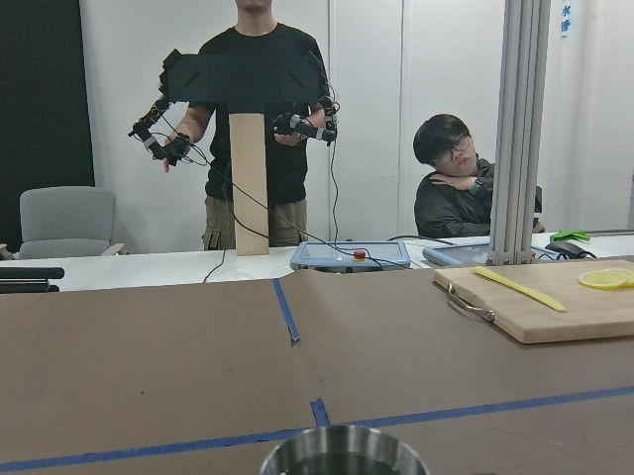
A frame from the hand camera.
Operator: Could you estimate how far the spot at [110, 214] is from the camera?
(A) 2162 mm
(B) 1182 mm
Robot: (A) 2162 mm
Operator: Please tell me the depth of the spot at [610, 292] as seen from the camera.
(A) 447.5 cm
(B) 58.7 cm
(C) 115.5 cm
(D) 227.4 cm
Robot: (B) 58.7 cm
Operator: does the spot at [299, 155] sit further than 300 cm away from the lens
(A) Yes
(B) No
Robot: (B) No
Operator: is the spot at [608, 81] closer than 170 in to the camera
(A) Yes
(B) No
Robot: (A) Yes
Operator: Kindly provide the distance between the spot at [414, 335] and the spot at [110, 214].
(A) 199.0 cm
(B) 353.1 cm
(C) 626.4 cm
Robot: (A) 199.0 cm
